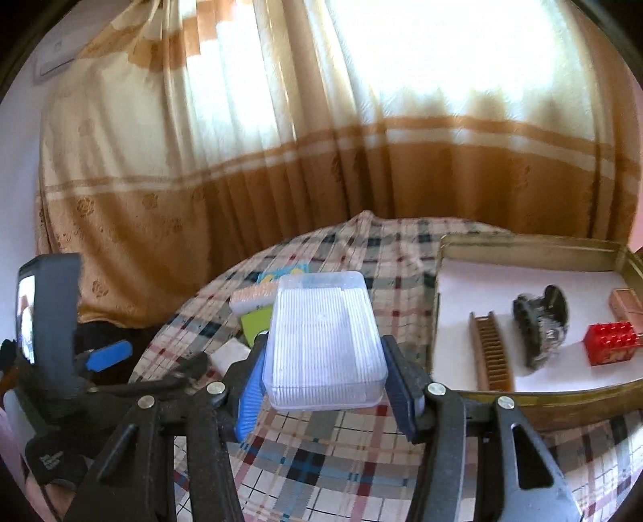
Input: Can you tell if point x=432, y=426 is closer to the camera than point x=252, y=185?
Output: yes
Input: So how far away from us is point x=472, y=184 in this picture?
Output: 0.449 meters
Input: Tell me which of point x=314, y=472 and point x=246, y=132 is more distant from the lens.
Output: point x=246, y=132
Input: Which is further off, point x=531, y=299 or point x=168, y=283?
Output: point x=168, y=283
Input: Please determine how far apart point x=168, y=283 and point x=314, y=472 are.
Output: 1.122 meters
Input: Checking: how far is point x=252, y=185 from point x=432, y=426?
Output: 1.020 meters
